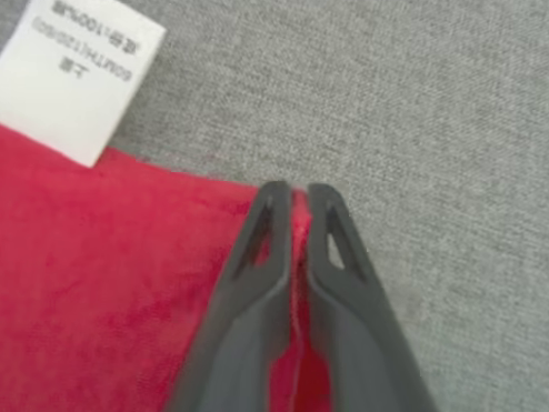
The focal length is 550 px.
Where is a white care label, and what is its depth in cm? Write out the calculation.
Location: (58, 86)
Opposite edges: (10, 37), (128, 102)
Size in pixels = √((128 - 10)² + (102 - 37)²) = 135 px
Real size ≈ 2.6 cm
Distance = focal length × real size / size in pixels = 550 × 2.6 / 135 = 10.6 cm
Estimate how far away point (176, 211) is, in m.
0.113
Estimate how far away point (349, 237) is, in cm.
8.9
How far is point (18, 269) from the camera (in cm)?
10.6
